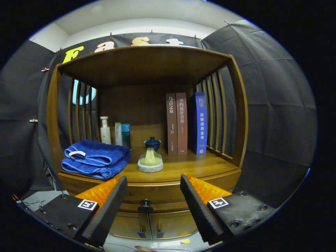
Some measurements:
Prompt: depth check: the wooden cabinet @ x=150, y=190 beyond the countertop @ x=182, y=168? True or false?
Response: false

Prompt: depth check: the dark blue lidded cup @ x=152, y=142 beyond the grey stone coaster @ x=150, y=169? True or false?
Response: true

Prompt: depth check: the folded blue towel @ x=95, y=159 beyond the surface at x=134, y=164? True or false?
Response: false

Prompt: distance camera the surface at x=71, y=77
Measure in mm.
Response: Looks like 273 millimetres.

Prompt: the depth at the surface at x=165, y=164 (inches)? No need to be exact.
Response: Its depth is about 14 inches.

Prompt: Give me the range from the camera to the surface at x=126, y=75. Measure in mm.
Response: Maybe 398 millimetres.

